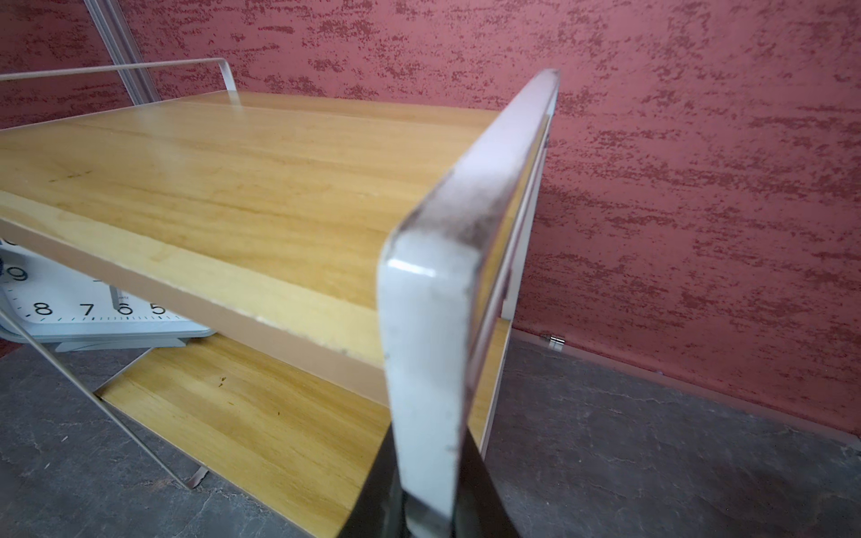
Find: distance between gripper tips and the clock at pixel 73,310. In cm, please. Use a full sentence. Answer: The distance from the fingertips to the clock at pixel 73,310 is 31 cm.
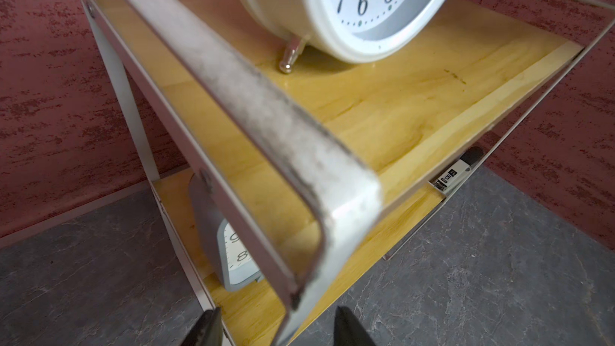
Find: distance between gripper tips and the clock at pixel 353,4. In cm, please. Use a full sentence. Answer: The distance from the fingertips to the clock at pixel 353,4 is 11 cm.
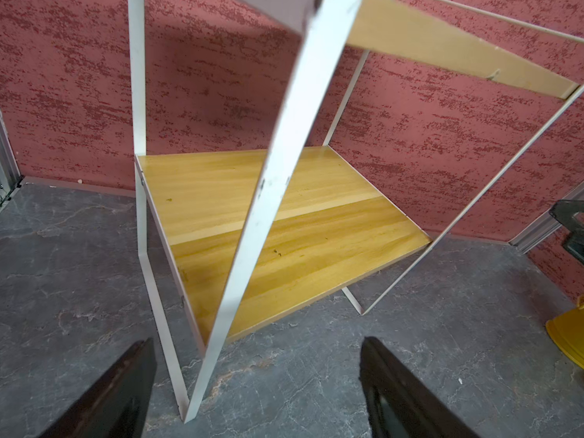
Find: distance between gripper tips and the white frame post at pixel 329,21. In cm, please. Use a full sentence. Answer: The distance from the fingertips to the white frame post at pixel 329,21 is 10 cm.
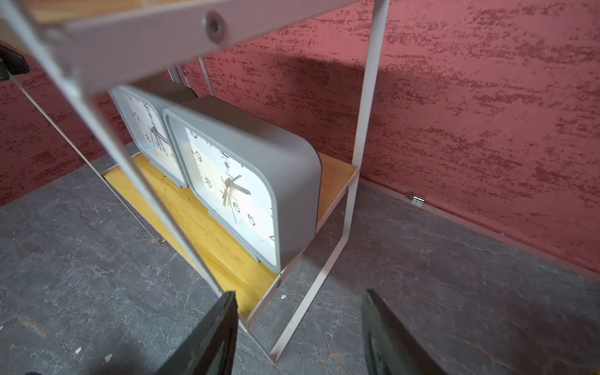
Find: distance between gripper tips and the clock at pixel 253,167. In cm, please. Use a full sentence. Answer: The distance from the fingertips to the clock at pixel 253,167 is 7 cm.
